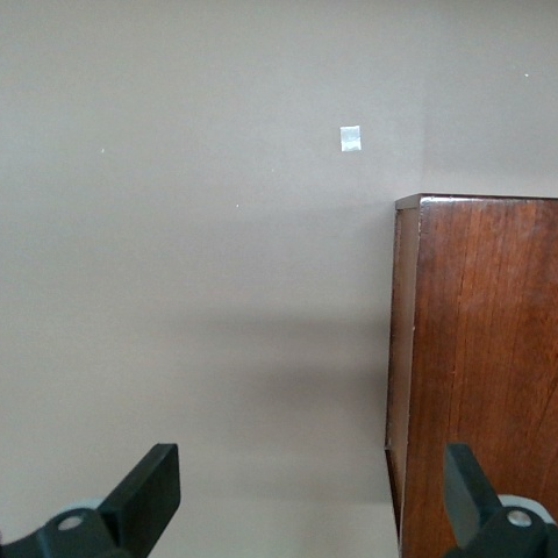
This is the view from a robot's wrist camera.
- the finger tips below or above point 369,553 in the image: above
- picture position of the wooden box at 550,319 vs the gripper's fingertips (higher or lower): higher
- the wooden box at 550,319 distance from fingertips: 29 centimeters
